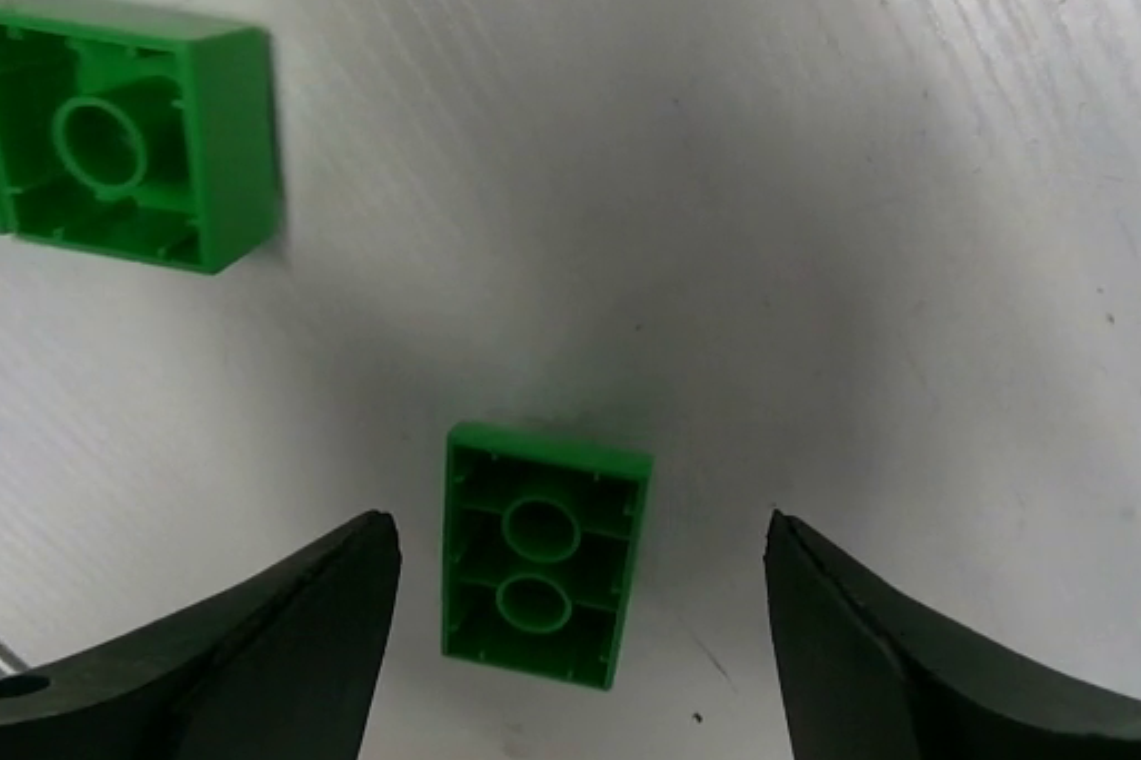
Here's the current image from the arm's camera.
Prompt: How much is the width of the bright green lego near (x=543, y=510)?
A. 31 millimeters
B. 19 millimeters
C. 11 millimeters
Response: A.

